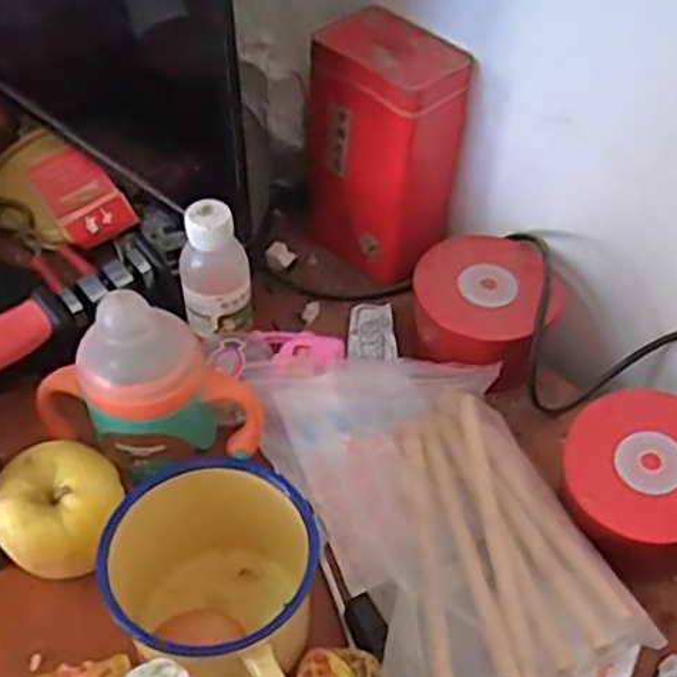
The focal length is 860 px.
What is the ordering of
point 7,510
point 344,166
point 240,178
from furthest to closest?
point 344,166 → point 240,178 → point 7,510

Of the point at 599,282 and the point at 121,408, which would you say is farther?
the point at 599,282

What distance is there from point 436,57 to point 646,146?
159 millimetres

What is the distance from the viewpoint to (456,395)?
1.918 feet

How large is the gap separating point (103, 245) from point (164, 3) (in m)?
0.397

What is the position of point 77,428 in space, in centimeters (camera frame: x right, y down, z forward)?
(-15.9, 5.5, 53.9)

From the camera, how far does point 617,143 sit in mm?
577

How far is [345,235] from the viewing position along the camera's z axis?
0.697 metres

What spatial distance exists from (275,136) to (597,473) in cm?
38.4

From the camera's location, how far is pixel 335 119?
0.639 metres

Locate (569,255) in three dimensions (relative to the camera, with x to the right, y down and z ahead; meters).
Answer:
(0.173, -0.062, 0.637)

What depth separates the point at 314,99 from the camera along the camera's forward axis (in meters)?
0.657

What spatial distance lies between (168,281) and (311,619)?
0.897ft

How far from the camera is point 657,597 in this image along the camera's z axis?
1.726 feet

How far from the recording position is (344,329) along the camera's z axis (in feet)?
2.217

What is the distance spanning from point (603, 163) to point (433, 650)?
0.349 m

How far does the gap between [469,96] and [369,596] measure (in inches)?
14.26

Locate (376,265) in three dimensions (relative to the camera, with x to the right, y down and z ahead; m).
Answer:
(0.032, -0.058, 0.700)

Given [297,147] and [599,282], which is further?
[297,147]

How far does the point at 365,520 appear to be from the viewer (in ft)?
1.745

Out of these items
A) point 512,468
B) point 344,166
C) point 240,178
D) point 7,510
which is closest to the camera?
point 7,510

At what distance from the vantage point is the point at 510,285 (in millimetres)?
615

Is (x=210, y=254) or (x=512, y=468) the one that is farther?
(x=210, y=254)
